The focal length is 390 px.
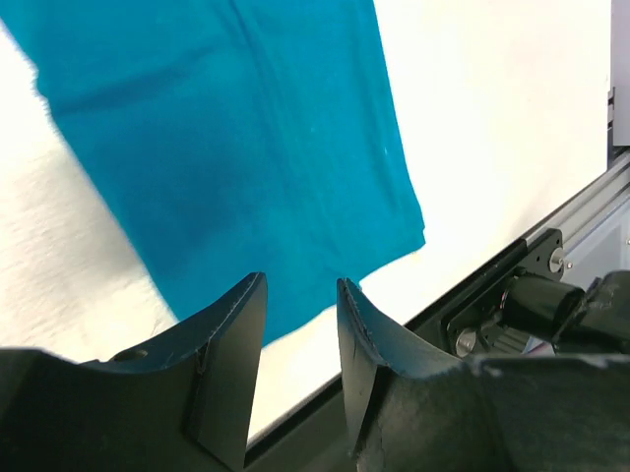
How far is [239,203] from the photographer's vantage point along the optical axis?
0.763ft

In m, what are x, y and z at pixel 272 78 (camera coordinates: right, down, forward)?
(-0.024, -0.095, 0.226)

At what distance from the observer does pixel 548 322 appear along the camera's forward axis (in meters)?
0.35

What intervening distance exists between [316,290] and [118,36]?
0.618 ft

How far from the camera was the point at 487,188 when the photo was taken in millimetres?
361

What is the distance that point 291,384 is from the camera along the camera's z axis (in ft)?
0.94

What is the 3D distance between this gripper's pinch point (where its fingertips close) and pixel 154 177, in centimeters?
10.8

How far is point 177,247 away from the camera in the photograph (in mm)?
218

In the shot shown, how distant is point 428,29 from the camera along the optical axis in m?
0.28

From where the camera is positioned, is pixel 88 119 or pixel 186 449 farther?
pixel 88 119

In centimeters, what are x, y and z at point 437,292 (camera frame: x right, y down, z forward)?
(11.4, 4.8, 35.3)

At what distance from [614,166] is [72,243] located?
0.60 meters

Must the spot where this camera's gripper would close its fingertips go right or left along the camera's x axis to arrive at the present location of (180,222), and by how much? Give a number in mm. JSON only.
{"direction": "left", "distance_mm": 69}

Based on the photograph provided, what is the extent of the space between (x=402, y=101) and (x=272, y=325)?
0.19 meters

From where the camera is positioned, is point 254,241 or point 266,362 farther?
point 266,362

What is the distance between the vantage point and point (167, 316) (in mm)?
227

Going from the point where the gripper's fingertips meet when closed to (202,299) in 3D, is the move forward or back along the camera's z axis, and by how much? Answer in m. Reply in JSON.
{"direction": "forward", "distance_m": 0.084}

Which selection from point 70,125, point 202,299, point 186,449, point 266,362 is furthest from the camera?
point 266,362

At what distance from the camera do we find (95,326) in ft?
0.68

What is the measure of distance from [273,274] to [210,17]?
0.15 m

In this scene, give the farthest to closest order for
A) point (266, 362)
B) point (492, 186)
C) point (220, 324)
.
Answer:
1. point (492, 186)
2. point (266, 362)
3. point (220, 324)

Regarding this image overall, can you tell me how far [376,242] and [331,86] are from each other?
0.12 m

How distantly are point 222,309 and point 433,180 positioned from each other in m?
0.26

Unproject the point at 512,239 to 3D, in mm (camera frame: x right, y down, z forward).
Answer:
(208, -1, 401)

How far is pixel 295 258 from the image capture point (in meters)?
0.26

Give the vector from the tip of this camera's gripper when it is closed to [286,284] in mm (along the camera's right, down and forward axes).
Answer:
(-13, 13, 112)
